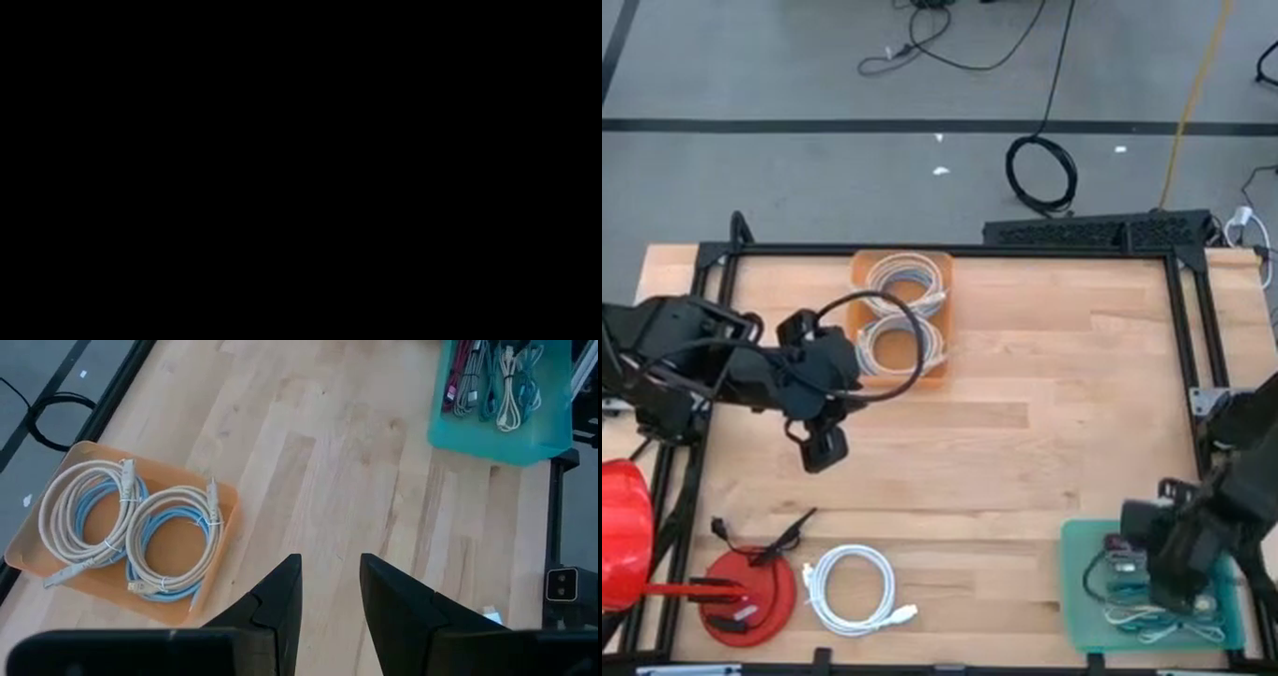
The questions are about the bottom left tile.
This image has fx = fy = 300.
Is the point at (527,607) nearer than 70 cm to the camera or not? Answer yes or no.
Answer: yes
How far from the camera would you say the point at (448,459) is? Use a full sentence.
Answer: The camera is separated from the point at (448,459) by 48.5 cm.
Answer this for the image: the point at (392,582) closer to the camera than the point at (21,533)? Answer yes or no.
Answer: yes
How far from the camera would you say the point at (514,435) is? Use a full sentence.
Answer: The z-distance from the camera to the point at (514,435) is 49.4 cm.
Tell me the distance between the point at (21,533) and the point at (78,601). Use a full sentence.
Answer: distance from the point at (21,533) to the point at (78,601) is roughly 11.5 cm
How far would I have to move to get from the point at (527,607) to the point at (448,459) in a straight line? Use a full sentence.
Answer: The direct distance between the point at (527,607) and the point at (448,459) works out to 24.1 cm.
